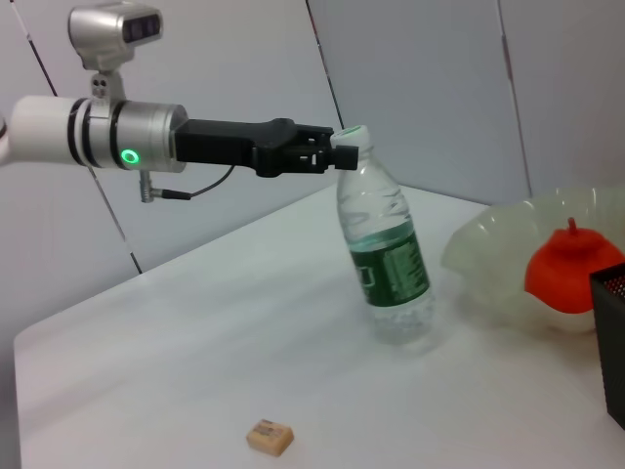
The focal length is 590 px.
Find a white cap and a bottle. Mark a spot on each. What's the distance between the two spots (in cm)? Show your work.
White cap: pixel (356, 136), depth ≈ 47.8 cm
Bottle: pixel (374, 212), depth ≈ 48.9 cm
Gap across the image ≈ 6.3 cm
Depth gap = 48.9 - 47.8 = 1.1 cm
Straight-line distance = sqrt(gap across the image^2 + depth gap^2) = sqrt(6.3^2 + 1.1^2) = 6.4 cm
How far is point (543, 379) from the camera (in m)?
0.46
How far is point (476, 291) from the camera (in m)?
0.56
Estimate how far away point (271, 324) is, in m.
0.65
